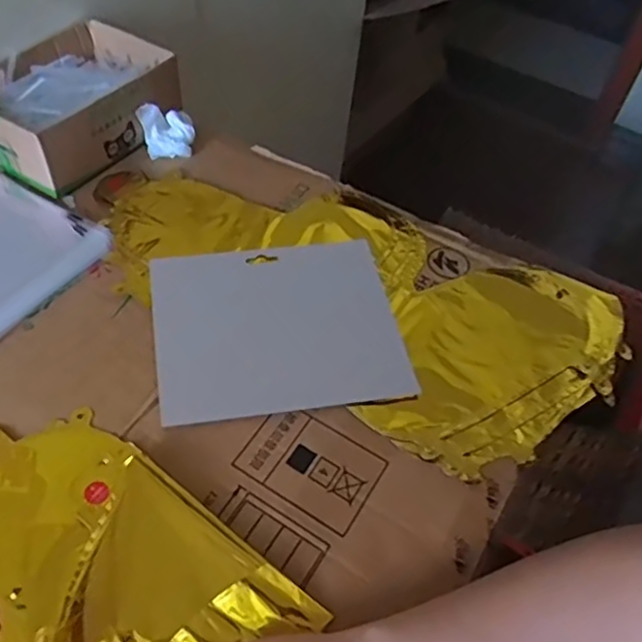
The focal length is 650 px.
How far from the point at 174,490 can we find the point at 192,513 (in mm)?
20

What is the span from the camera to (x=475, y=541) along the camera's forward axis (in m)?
0.44

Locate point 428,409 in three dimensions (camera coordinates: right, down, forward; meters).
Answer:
(0.081, 0.067, 0.497)

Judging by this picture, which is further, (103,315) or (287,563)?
(103,315)

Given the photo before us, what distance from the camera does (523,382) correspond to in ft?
1.73

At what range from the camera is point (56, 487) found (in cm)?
41.5

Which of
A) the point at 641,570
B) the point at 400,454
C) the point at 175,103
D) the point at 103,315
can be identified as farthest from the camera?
the point at 175,103

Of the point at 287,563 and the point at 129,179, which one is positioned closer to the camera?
the point at 287,563

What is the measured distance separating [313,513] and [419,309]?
0.20 metres

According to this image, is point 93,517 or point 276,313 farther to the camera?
point 276,313

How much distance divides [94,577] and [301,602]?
0.411ft

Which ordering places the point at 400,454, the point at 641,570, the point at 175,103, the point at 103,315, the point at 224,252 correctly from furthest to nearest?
the point at 175,103 > the point at 224,252 > the point at 103,315 > the point at 400,454 > the point at 641,570

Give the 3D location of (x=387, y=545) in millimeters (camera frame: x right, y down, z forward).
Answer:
(43, 147, 427)

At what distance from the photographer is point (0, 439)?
1.442 ft

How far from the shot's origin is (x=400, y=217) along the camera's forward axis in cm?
63.4

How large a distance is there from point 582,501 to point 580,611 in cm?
41.1

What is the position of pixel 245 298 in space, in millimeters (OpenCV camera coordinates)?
(-63, -18, 538)

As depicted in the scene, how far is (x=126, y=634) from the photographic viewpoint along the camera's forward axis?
0.37 metres

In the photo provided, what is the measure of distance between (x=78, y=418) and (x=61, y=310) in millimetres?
111

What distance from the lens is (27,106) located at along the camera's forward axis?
0.60 metres

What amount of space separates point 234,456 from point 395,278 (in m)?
0.22

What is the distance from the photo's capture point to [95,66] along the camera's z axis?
68.9 cm

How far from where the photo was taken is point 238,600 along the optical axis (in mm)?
386
